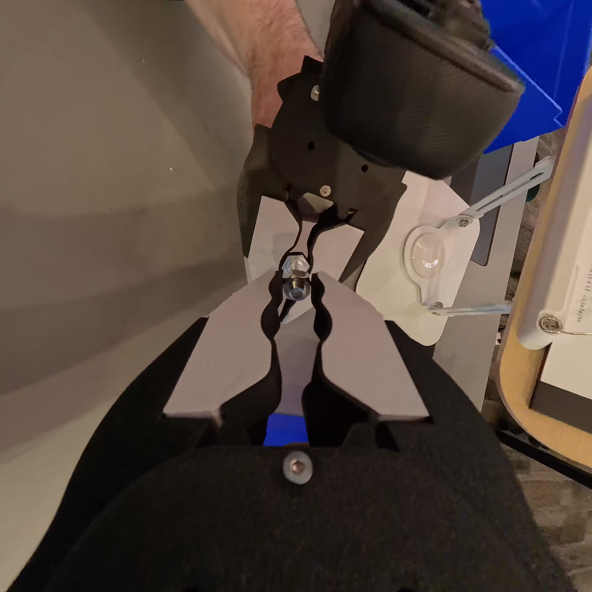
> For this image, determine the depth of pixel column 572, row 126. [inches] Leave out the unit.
8.0
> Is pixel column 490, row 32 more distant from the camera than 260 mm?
yes
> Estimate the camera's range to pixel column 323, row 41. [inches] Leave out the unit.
8.3
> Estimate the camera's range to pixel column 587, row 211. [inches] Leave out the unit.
6.7
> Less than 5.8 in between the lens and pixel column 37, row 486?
no
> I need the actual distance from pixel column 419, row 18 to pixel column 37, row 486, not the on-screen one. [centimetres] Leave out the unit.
35.6
